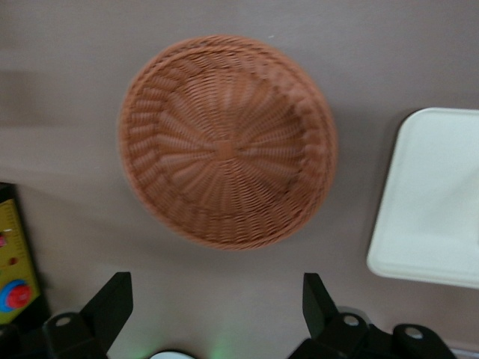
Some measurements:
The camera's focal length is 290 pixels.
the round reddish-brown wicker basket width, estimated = 0.285 m.
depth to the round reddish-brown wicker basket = 0.423 m.
